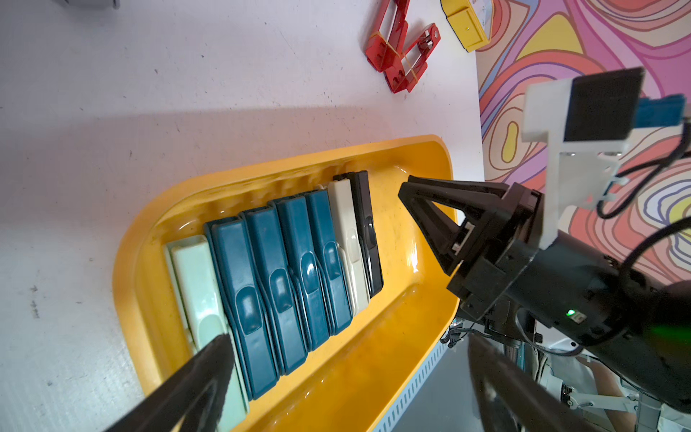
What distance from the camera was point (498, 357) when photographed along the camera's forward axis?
0.078 m

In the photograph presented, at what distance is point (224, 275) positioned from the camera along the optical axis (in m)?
0.175

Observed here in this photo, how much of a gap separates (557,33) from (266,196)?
668 millimetres

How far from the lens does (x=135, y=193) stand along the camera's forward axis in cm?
16.5

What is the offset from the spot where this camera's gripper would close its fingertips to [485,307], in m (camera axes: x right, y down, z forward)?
(0.093, 0.009, 0.067)

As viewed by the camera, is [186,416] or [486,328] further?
[486,328]

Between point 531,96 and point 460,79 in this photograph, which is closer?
point 531,96

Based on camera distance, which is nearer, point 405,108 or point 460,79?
point 405,108

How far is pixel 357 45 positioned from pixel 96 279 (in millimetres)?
327

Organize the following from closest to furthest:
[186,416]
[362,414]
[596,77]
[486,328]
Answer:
[186,416] < [596,77] < [362,414] < [486,328]

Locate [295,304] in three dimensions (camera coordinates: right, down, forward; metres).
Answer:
(-0.045, 0.076, 0.213)

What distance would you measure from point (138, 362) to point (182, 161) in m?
0.126

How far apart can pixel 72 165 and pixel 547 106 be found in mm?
280

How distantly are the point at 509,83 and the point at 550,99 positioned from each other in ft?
1.858

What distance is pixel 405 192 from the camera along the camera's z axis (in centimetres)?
21.7

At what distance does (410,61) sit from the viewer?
1.231ft

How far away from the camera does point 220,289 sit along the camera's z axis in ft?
0.575

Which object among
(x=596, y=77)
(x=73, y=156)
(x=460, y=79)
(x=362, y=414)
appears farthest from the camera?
(x=460, y=79)

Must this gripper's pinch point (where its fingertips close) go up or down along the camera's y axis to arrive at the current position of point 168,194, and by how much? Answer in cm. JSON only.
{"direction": "up", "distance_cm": 5.9}

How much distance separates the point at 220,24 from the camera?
0.647 ft

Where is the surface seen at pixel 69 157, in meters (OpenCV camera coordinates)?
(-0.165, -0.030, 0.144)

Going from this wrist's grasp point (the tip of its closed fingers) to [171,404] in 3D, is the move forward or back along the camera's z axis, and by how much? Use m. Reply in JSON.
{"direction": "back", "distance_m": 0.031}

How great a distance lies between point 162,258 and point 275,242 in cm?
7.7

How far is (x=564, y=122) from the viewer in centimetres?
13.4

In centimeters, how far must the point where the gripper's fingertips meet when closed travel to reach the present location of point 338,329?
15.8

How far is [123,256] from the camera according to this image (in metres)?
0.109

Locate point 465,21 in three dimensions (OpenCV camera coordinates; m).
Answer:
(0.224, -0.334, 0.453)
